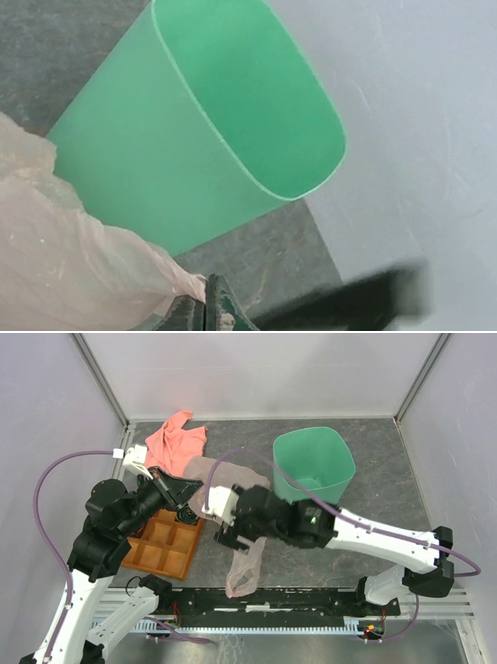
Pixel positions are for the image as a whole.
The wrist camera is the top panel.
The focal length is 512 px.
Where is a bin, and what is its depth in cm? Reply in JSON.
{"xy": [176, 161], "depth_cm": 40.9}
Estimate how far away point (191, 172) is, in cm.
40.9
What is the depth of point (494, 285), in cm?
79.0
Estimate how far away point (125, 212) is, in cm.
46.3
